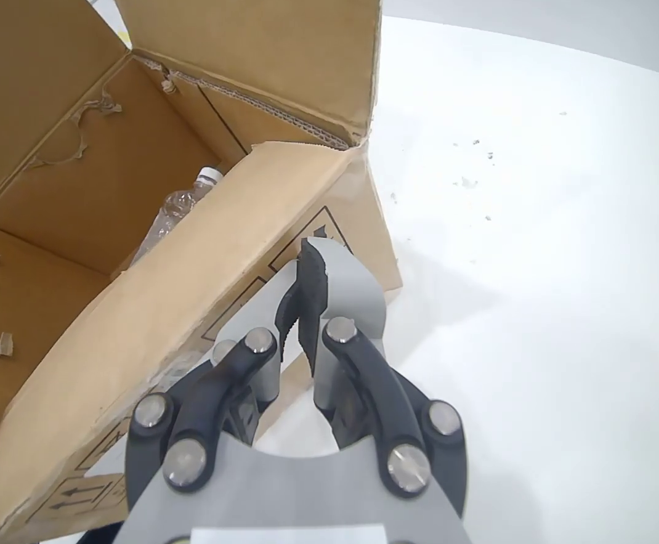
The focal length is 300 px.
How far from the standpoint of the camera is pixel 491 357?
0.212 metres

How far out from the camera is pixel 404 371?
0.225 metres

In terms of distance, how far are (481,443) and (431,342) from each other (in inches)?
2.76

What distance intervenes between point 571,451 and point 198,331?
0.226 metres

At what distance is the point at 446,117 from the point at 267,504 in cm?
33.9

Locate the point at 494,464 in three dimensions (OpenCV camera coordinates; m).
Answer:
(0.103, 0.121, 0.189)

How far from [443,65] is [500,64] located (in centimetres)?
5.8

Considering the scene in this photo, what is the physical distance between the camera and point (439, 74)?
323 millimetres

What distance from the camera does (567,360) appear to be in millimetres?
198

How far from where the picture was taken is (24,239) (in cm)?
24.6

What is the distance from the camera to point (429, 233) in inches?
10.20

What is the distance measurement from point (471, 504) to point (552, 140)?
285 mm

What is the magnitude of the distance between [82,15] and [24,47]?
0.052m

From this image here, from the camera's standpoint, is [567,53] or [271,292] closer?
[271,292]

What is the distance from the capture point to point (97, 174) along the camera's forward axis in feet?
0.861

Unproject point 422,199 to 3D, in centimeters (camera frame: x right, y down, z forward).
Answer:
(8.2, -6.5, 27.3)

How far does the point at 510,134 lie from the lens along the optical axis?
269mm

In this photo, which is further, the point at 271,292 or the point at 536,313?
the point at 536,313

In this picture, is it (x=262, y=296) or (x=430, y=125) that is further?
(x=430, y=125)

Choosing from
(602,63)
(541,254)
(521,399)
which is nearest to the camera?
(521,399)

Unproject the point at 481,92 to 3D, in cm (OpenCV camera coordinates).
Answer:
(15.2, -18.0, 29.6)

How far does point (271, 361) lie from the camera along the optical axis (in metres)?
0.085

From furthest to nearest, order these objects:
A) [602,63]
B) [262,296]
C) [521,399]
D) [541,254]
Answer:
[602,63], [541,254], [521,399], [262,296]
